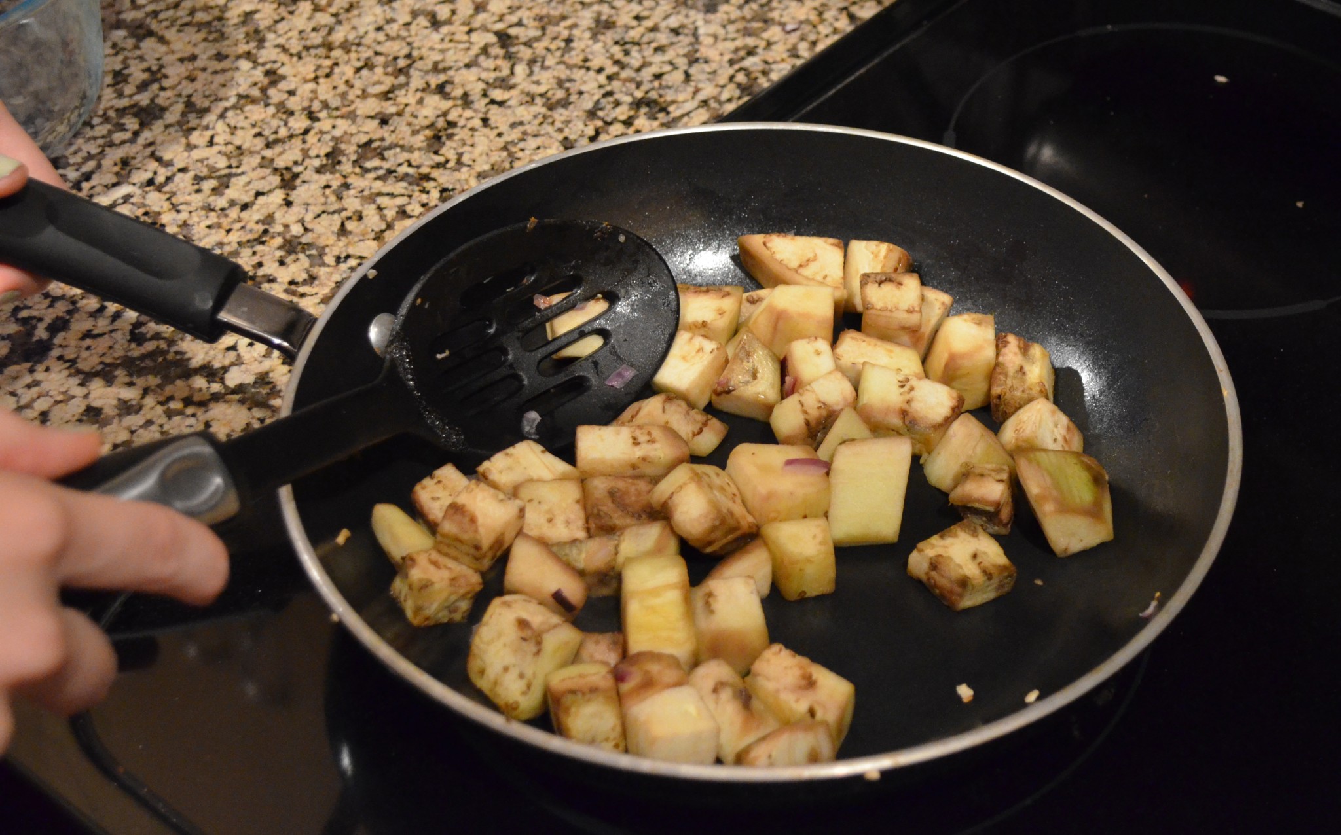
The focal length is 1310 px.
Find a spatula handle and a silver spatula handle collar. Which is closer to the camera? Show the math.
Spatula handle: at (254, 455), depth ≈ 34.9 cm
Silver spatula handle collar: at (181, 481), depth ≈ 31.3 cm
Comparison: 31.3 < 34.9
Closer to the camera: silver spatula handle collar
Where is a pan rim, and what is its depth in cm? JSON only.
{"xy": [782, 772], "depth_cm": 32.4}
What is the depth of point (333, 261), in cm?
51.9
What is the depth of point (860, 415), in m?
0.469
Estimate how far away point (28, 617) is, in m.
0.256
